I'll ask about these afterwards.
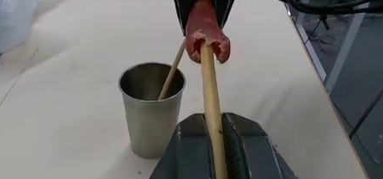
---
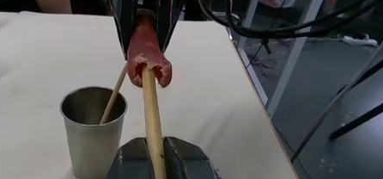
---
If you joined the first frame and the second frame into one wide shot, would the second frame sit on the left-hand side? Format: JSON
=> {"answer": "no"}
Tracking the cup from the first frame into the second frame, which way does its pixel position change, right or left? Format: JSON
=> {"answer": "left"}
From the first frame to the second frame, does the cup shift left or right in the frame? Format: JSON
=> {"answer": "left"}
